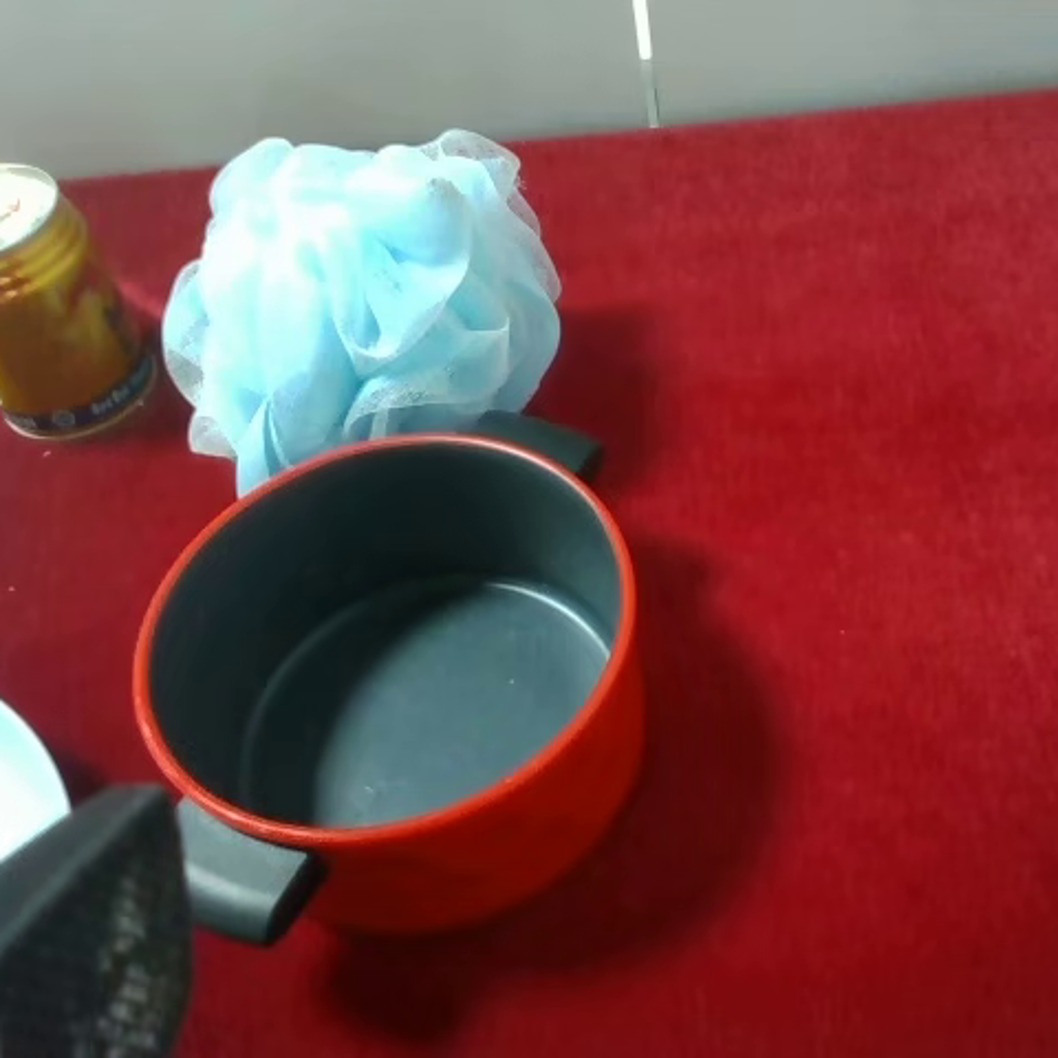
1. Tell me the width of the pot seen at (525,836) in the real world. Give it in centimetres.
Around 14.1 centimetres across.
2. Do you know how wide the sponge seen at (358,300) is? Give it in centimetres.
Probably around 13.9 centimetres.
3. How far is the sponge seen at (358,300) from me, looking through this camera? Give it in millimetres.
Somewhere near 440 millimetres.
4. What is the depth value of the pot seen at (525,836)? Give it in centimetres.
The depth is 36.5 centimetres.
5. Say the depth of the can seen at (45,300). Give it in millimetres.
Maybe 504 millimetres.
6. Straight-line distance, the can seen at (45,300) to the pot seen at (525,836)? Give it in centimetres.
Approximately 29.3 centimetres.
